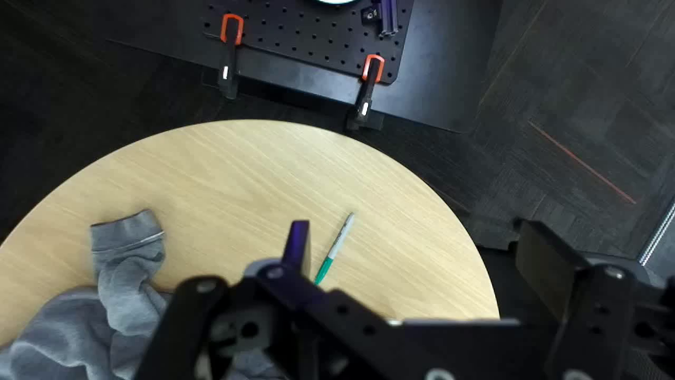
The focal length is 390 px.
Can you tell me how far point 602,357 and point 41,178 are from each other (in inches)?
59.91

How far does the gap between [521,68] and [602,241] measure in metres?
0.869

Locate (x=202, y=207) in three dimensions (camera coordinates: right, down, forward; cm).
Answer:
(-22.0, 2.6, 61.6)

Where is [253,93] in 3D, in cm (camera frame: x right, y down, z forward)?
(-29.3, -32.9, 129.9)

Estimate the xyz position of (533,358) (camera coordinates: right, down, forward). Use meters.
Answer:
(0.042, 0.036, 0.085)

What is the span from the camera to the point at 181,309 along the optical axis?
0.098m

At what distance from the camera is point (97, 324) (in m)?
0.575

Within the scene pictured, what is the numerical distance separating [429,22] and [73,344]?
2.372 ft

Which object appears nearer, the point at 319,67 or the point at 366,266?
the point at 319,67

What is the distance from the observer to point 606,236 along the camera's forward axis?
1752mm

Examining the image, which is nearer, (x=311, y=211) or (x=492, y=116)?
(x=311, y=211)

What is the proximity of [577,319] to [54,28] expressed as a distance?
5.049 feet

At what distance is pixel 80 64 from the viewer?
3.975ft

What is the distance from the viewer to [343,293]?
98 millimetres

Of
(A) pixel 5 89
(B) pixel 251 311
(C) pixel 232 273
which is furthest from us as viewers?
(A) pixel 5 89

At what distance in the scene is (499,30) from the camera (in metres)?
1.555

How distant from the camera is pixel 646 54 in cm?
168.2

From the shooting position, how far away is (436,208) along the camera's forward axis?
0.710 m

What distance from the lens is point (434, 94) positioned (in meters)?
0.648

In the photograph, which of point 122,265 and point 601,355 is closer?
point 601,355

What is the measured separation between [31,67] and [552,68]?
74.36 inches

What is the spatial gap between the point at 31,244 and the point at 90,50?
34.67 inches

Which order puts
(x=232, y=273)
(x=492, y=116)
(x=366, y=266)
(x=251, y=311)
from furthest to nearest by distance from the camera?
1. (x=492, y=116)
2. (x=366, y=266)
3. (x=232, y=273)
4. (x=251, y=311)
